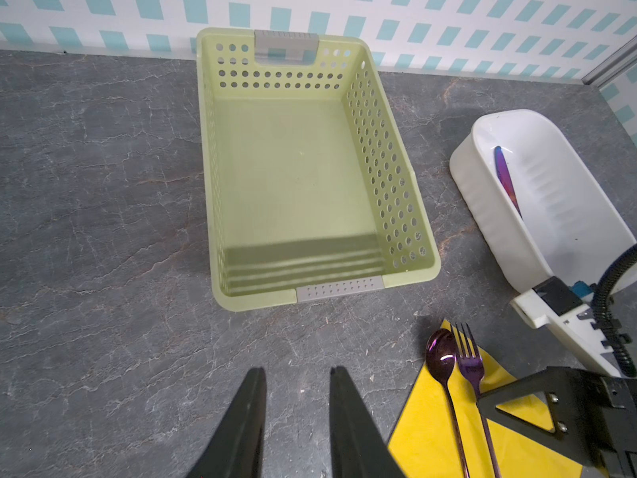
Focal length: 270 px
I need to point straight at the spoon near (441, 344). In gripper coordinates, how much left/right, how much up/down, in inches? Right by 6.4 in and down by 5.9 in
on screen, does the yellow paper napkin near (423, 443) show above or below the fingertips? Below
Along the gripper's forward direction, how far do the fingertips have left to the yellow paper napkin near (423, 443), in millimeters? 89 mm
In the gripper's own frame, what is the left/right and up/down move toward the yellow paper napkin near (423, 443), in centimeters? Right by 13.0 cm and down by 21.6 cm
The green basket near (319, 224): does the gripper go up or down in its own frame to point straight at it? Down
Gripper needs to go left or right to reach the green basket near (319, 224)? Right
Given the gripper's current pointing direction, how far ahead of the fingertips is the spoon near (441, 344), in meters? 0.147 m
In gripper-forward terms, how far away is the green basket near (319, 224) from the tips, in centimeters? 23.9 cm
